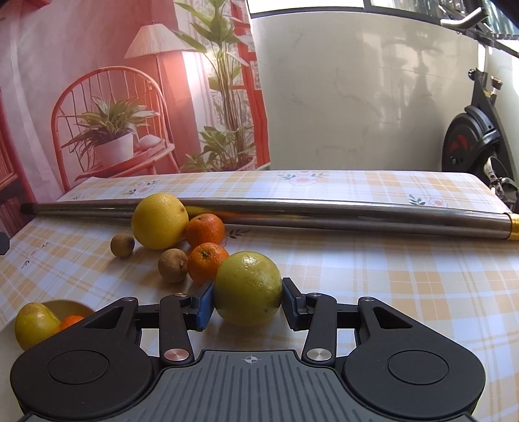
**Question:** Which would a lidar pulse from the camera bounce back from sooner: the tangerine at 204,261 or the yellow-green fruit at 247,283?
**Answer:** the yellow-green fruit

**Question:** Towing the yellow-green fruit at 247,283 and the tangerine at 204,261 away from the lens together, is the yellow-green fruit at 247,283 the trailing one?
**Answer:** yes

